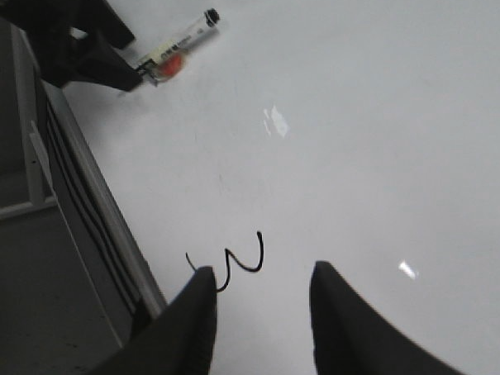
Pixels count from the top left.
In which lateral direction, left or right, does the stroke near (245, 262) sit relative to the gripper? left
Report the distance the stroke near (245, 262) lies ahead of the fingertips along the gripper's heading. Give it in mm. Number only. 207
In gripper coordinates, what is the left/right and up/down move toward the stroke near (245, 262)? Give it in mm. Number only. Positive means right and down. -17, 117
